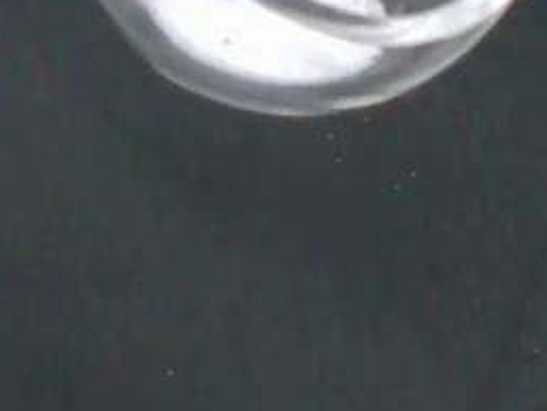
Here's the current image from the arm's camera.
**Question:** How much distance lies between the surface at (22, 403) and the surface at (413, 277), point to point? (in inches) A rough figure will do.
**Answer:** Around 4 inches

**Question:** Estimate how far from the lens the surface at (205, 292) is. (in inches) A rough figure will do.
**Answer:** Around 12 inches

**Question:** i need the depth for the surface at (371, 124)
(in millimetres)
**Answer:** Around 339 millimetres

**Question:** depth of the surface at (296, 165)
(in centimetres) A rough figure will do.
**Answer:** Around 33 centimetres

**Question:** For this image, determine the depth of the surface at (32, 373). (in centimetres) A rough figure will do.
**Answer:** Around 28 centimetres

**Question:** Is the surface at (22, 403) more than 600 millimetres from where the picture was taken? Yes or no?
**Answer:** No

